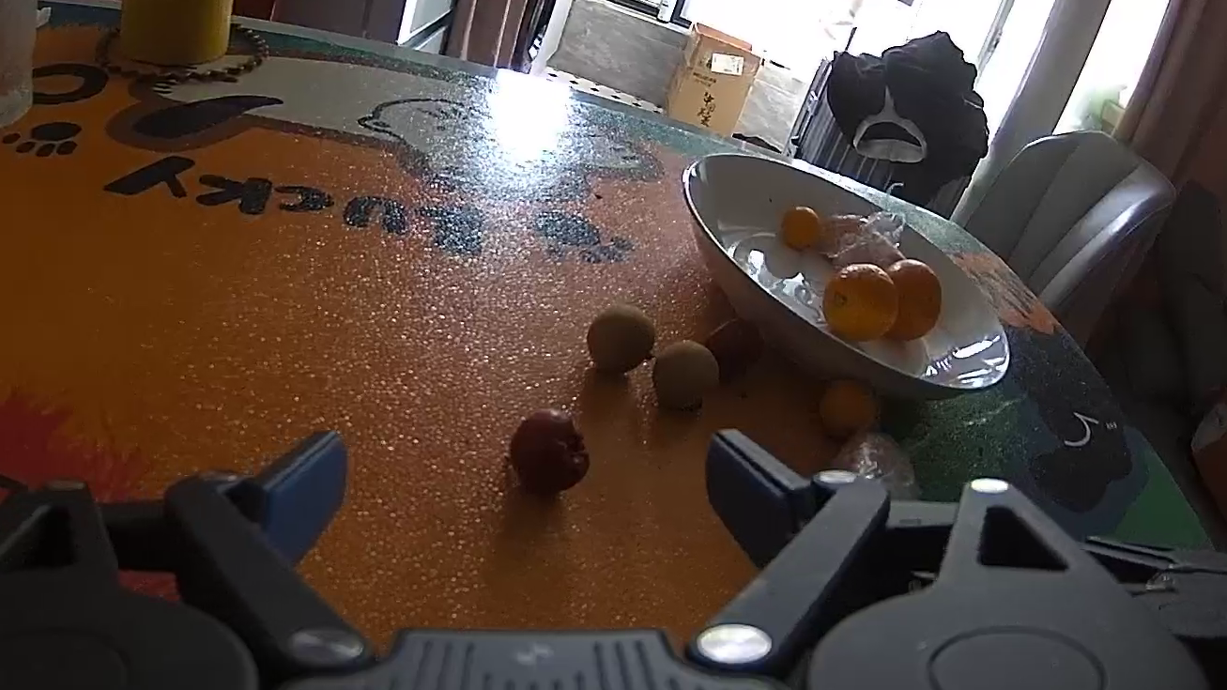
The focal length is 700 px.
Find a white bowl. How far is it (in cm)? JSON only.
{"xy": [739, 197], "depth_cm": 39.5}
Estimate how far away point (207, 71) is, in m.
0.385
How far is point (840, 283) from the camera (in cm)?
31.5
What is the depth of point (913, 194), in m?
1.476
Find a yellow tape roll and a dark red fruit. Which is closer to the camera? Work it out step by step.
Yellow tape roll: at (176, 10), depth ≈ 37.6 cm
Dark red fruit: at (546, 452), depth ≈ 20.1 cm
Depths: 20.1 < 37.6
Closer: dark red fruit
